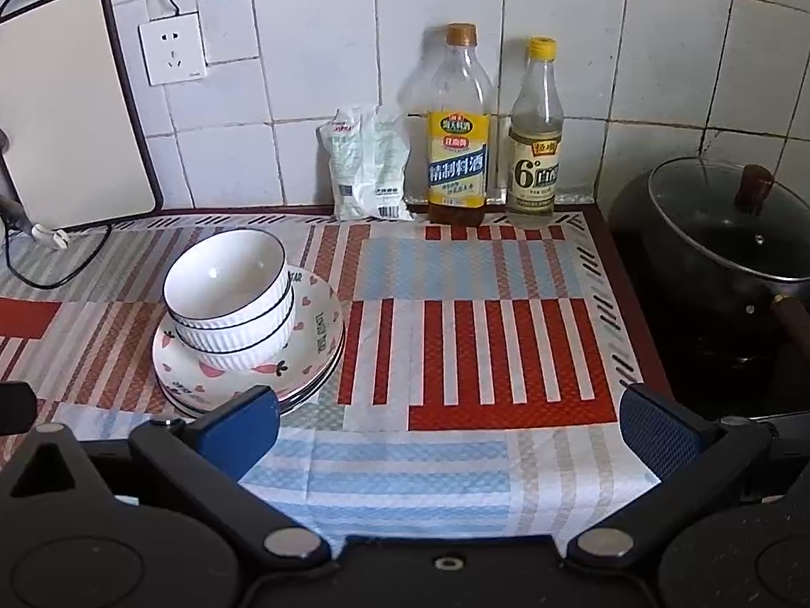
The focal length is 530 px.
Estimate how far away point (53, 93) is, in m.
0.56
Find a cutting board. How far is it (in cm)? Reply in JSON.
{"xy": [48, 67], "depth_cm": 53.9}
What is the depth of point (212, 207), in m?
0.74
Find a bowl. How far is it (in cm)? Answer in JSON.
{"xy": [226, 279], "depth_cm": 46.8}
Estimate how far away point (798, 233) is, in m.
0.52
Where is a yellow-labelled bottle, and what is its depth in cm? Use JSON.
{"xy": [537, 112], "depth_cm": 60.2}
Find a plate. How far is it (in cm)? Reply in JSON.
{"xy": [194, 385], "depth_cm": 45.3}
